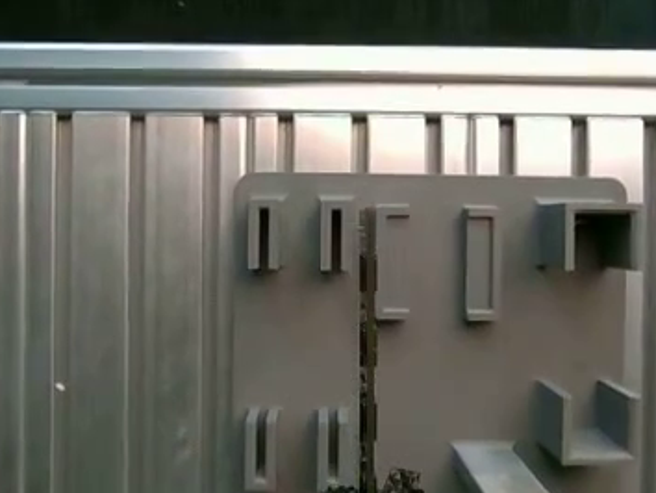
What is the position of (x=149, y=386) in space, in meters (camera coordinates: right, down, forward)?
(-0.095, 0.074, 0.392)

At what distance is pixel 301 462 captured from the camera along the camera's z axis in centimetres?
39.2

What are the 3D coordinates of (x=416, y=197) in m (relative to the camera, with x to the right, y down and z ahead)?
(0.046, -0.026, 0.386)

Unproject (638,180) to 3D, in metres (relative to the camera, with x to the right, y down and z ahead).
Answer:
(0.167, -0.036, 0.395)

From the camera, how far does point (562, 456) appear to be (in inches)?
13.94

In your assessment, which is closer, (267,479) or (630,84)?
(267,479)

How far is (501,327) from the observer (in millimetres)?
391

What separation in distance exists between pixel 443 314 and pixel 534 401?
67 millimetres

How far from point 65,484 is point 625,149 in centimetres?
35.0

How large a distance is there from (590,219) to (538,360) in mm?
79

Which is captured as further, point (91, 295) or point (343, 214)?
point (91, 295)

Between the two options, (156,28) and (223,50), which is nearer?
(223,50)

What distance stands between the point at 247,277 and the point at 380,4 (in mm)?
903

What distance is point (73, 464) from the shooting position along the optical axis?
39.4 centimetres

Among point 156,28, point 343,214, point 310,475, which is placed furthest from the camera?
point 156,28

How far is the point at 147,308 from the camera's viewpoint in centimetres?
39.0

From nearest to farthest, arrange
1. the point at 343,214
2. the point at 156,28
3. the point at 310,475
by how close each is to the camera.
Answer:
1. the point at 343,214
2. the point at 310,475
3. the point at 156,28

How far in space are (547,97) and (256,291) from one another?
187mm

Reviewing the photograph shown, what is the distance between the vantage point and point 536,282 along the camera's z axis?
0.390 m

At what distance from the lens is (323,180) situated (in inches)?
15.14

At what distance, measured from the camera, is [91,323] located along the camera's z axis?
1.280 ft

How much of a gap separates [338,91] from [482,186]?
91mm

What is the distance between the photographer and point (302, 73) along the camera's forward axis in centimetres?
38.8
